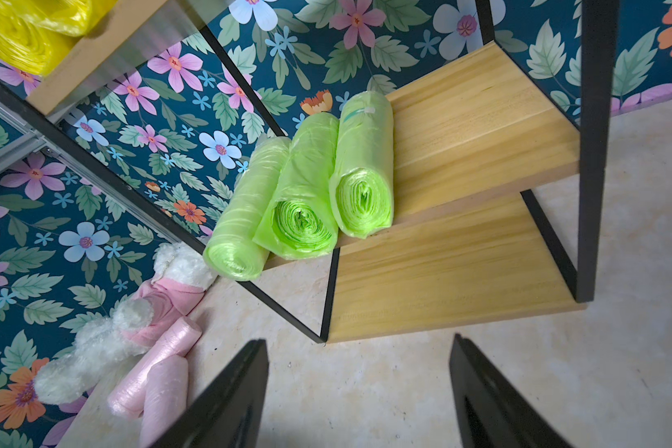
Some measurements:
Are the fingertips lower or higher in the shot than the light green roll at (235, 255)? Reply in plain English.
The fingertips are lower in the shot.

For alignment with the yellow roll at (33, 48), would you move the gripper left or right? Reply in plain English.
Compared with the jaws, the yellow roll at (33, 48) is off to the left.

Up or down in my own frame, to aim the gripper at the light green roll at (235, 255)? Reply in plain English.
To aim directly at the light green roll at (235, 255), the end effector must shift, in its own frame, down.

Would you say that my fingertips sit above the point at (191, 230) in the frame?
No.

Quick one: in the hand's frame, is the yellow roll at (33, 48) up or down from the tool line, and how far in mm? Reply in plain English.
To bring the jaws onto the yellow roll at (33, 48) vertically in the wrist view, the gripper should travel 88 mm up.

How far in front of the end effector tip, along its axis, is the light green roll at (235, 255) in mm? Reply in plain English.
Moving straight along its axis, the tool tip reaches the level of the light green roll at (235, 255) after 108 mm.

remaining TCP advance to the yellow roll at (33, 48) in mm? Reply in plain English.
Moving straight along its axis, the tool tip reaches the level of the yellow roll at (33, 48) after 97 mm.

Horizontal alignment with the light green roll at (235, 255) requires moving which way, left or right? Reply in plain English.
The light green roll at (235, 255) lies to the gripper's left.

